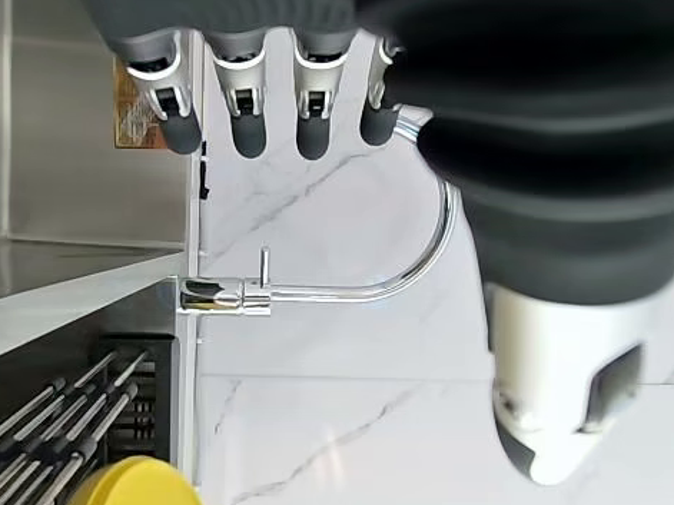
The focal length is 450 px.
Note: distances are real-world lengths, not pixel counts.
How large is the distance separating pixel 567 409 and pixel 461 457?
64.8cm

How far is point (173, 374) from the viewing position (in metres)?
0.439

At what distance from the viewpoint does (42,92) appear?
1.454 ft

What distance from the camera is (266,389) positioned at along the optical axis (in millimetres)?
608

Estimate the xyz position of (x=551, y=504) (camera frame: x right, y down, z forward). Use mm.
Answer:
(309, 364, 667)

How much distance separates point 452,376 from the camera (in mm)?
641

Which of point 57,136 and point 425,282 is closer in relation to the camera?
point 57,136

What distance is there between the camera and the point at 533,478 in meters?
0.088

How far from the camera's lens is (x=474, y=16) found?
0.170 ft

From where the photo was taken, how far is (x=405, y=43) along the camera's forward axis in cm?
6.1

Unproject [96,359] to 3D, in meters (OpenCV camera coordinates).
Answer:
(-0.229, 0.102, 0.417)

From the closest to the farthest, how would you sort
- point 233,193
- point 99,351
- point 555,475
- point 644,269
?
point 644,269 < point 555,475 < point 99,351 < point 233,193

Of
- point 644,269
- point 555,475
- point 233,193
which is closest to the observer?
point 644,269

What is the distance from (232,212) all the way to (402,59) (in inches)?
21.35

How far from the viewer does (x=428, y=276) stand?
62.6 cm

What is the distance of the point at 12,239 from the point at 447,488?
0.638m

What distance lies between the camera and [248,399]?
0.605 meters

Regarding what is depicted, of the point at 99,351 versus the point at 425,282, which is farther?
the point at 425,282

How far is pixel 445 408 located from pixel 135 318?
44.0cm

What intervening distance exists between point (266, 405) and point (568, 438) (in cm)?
57.5

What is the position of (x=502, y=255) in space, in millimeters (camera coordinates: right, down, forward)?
(23, 0, 64)

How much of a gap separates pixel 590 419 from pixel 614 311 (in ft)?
0.080
